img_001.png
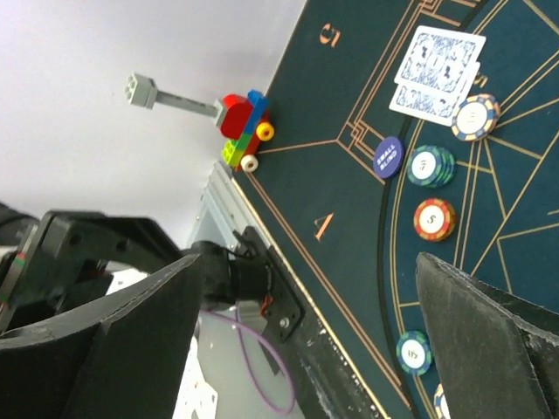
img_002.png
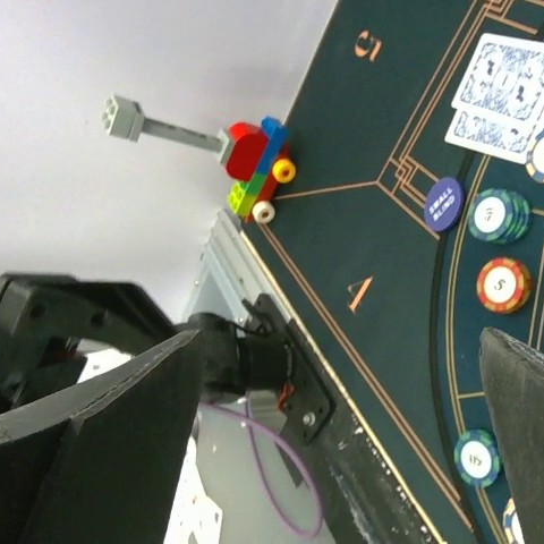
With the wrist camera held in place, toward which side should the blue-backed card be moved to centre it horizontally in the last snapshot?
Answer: left
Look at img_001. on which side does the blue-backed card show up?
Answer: right
